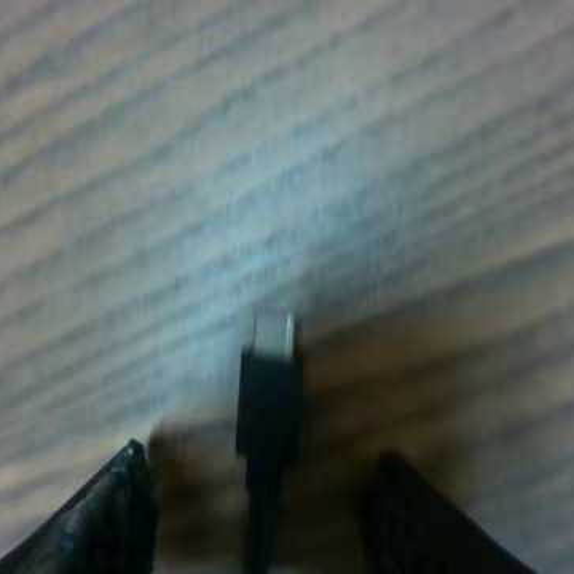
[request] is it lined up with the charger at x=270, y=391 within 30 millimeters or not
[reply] yes
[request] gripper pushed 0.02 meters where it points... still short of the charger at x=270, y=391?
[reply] no
